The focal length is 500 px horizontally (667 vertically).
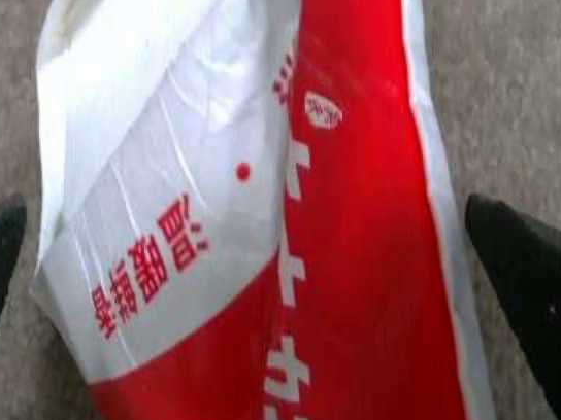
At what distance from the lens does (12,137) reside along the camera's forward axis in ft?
0.446

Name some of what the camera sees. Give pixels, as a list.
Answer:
- red-and-white packet (283, 245)

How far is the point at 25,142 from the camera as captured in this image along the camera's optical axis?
13.6cm

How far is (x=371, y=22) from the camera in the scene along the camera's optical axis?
0.135m

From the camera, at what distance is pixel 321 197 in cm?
11.8

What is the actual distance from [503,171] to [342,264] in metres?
0.059

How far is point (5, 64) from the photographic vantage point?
142 millimetres

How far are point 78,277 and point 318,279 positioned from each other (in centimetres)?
5.2

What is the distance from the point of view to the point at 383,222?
0.123 meters

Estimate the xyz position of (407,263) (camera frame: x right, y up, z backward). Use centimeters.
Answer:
(2.9, -0.9, -12.2)

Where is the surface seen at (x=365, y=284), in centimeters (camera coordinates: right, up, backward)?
(1.9, -1.3, -11.8)

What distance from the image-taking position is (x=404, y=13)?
0.140 meters

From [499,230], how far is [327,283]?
1.47 inches

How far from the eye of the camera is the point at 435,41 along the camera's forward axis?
0.161 metres
